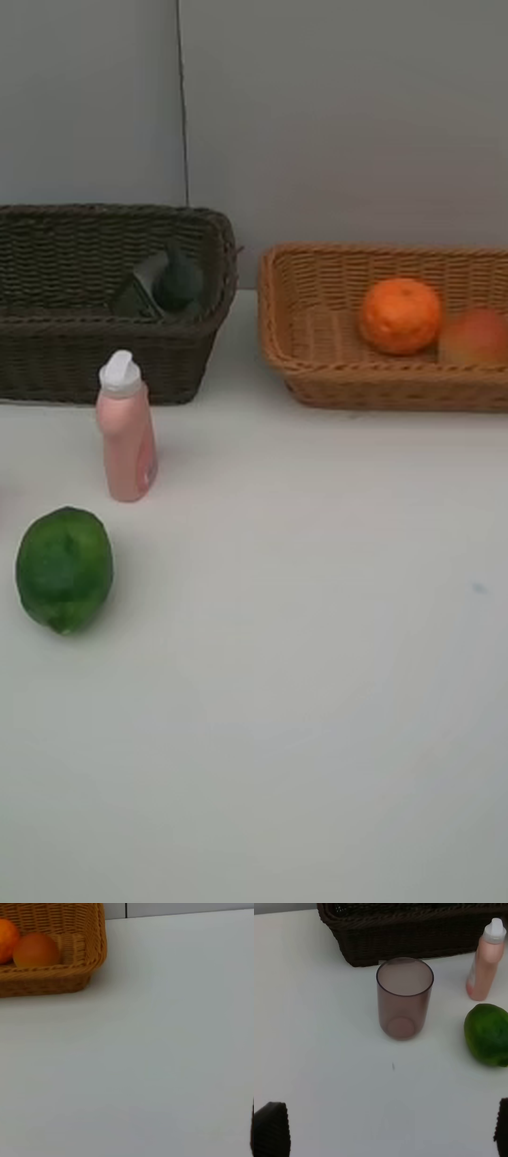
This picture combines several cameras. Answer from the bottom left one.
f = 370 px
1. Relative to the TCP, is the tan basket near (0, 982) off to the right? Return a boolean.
false
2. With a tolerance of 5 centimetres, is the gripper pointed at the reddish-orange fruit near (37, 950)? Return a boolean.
false
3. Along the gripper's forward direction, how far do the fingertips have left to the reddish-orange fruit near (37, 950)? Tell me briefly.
42.8 centimetres forward.
